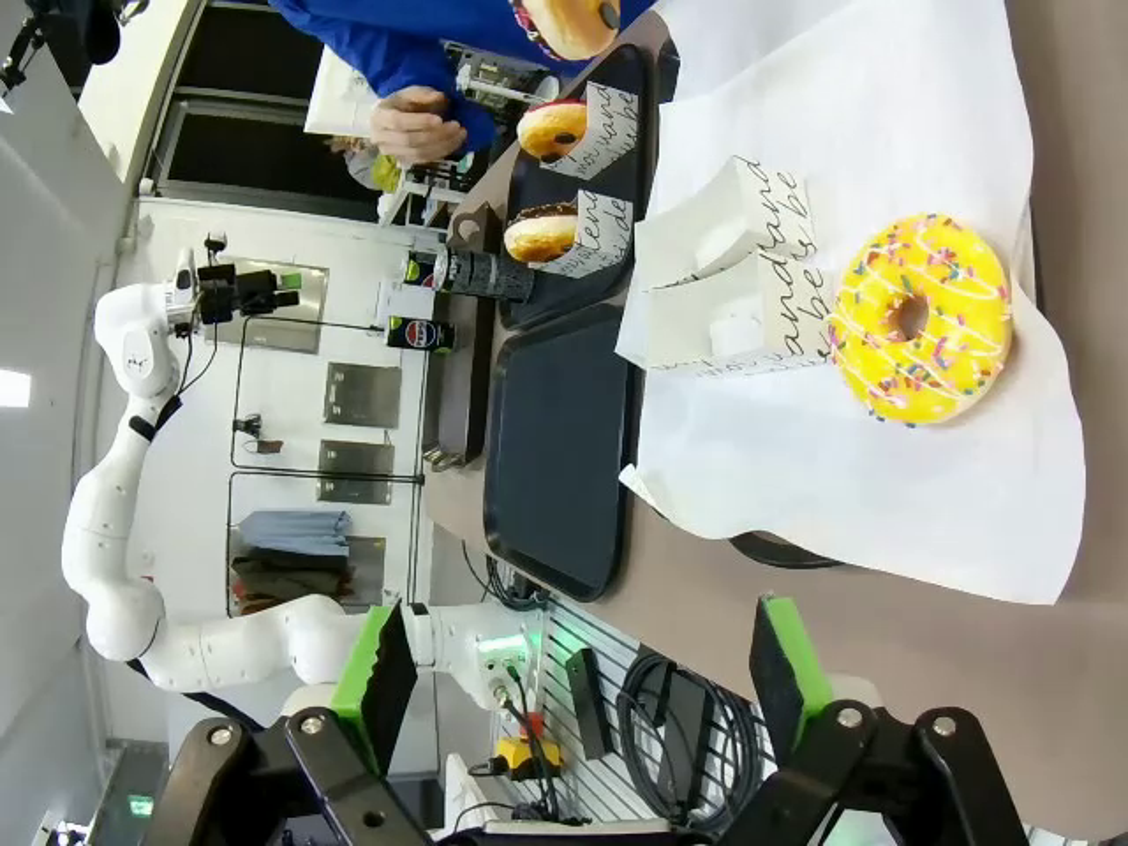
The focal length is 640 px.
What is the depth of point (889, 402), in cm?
24.9
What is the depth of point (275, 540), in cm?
369.8
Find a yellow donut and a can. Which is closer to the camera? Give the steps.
Yellow donut: at (922, 312), depth ≈ 24.4 cm
Can: at (409, 333), depth ≈ 99.5 cm
Compare the depths: 24.4 < 99.5
Closer to the camera: yellow donut
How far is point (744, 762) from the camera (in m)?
0.554
